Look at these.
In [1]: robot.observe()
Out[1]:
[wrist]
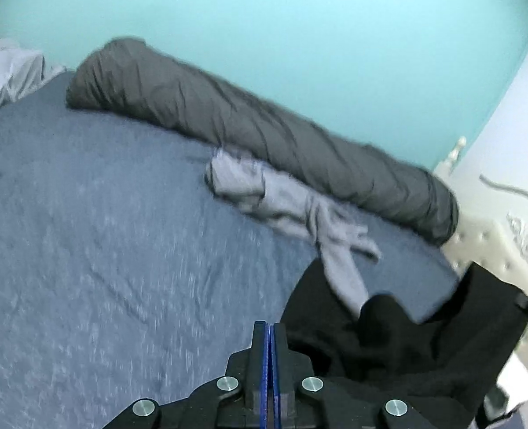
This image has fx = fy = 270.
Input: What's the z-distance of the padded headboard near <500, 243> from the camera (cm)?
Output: The padded headboard near <500, 243> sits about 84.6 cm away.
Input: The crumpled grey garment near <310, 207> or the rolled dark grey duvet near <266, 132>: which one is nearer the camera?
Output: The closer one is the crumpled grey garment.
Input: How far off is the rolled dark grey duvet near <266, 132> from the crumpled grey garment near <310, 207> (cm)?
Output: Straight line: 34.5 cm.
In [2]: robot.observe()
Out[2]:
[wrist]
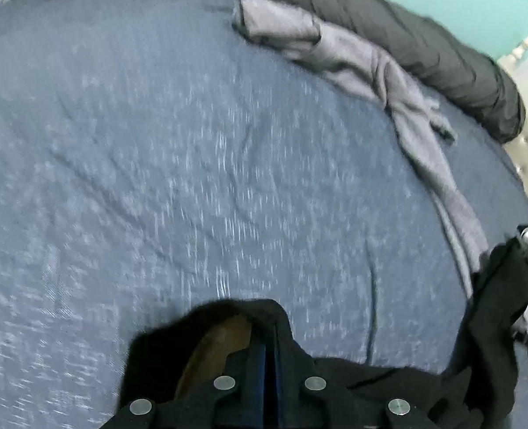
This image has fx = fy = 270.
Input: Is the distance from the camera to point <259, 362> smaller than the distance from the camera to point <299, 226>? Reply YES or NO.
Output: YES
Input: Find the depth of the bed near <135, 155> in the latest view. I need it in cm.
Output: Estimated at 23.4 cm.
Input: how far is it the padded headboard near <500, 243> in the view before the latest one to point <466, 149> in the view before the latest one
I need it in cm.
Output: 66.0 cm or so.
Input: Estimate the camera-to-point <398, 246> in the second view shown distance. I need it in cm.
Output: Depth: 30.7 cm.
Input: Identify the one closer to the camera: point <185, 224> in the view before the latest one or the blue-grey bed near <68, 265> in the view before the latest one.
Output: It's the blue-grey bed near <68, 265> in the view before the latest one.
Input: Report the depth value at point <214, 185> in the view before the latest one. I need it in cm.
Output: 67.2 cm.
